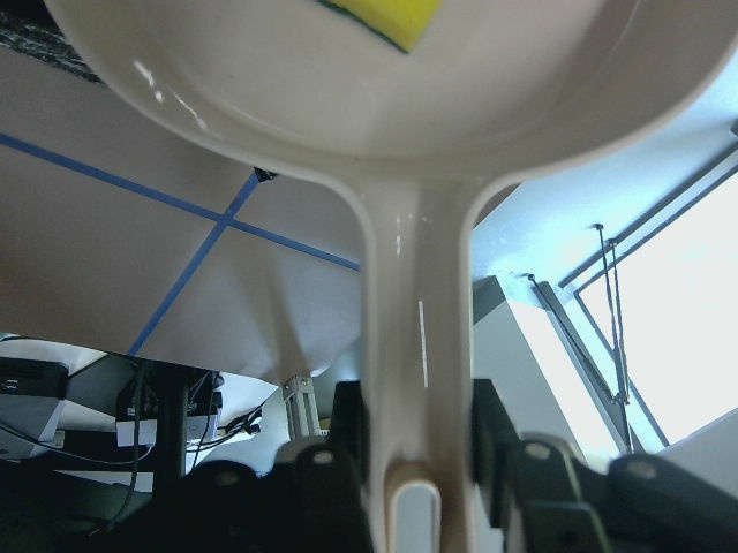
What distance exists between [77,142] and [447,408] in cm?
39.2

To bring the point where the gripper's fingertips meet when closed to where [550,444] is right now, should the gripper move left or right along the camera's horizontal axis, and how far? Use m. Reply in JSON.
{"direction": "right", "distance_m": 0.024}

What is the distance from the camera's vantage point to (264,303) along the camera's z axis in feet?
1.982

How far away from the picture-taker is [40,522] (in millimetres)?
586

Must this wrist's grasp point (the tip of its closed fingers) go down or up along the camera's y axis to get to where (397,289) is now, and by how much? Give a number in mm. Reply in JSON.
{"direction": "up", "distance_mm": 34}

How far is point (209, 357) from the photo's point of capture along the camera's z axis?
0.655m

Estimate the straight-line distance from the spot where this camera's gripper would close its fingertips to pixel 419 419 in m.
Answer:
0.010

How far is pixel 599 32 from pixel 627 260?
1994 mm

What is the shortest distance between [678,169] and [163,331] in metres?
1.690

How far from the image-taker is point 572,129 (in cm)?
19.4

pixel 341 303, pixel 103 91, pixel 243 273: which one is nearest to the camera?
pixel 103 91

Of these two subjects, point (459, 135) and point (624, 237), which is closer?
point (459, 135)

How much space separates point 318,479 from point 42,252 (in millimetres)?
486

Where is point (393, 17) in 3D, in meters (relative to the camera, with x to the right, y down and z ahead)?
(0.005, -0.089, 0.186)

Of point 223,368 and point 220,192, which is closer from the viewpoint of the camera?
point 220,192

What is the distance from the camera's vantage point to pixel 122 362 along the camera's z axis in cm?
72.0

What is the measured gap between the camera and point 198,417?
779 mm

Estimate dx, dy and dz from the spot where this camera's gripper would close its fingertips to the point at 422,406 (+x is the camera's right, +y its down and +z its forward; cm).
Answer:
(0.1, -0.2, -0.9)

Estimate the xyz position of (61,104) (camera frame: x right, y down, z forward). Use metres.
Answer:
(-0.230, -0.124, 0.390)

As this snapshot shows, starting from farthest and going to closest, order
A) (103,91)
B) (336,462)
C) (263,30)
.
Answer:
1. (103,91)
2. (263,30)
3. (336,462)

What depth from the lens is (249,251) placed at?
1.772 ft

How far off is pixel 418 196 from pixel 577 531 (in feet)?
0.347

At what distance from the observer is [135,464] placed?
2.430 ft

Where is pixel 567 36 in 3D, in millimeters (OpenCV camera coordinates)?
(71, -90, 203)

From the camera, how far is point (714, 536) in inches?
3.36

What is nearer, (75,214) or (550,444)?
(550,444)

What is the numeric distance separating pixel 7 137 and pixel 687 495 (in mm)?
470
